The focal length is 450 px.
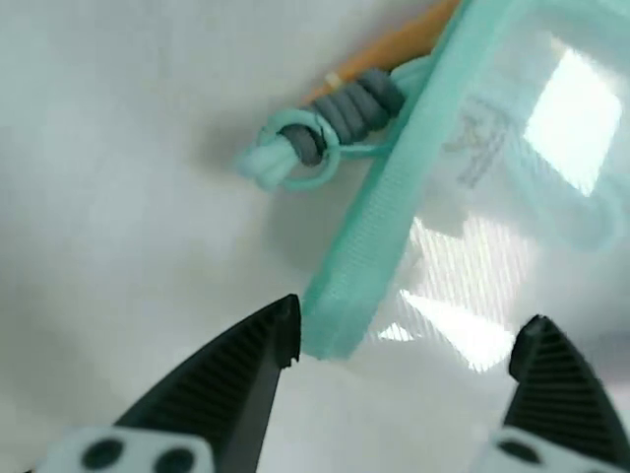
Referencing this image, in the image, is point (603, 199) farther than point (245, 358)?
Yes

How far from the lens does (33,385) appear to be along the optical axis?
22.2cm

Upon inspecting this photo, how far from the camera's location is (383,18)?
0.501ft

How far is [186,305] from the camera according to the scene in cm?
19.8

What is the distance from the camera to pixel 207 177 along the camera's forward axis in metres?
0.178

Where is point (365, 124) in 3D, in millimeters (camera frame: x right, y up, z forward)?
(19, 36, 154)

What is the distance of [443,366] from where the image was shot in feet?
0.644

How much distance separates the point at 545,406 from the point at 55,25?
19.1 centimetres

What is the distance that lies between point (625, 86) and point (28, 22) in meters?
0.213

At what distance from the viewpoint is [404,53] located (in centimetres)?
15.3

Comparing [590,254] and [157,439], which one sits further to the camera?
[590,254]

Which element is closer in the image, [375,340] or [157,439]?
[157,439]

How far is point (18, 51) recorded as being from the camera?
167 millimetres

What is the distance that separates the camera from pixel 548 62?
0.152m

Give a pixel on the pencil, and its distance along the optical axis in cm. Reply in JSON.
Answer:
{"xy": [394, 44], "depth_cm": 15.3}

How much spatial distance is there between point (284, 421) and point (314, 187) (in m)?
0.117

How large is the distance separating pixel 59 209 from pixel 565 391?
18.9 cm

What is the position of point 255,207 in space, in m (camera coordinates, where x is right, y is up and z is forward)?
(-0.022, 0.009, 0.180)
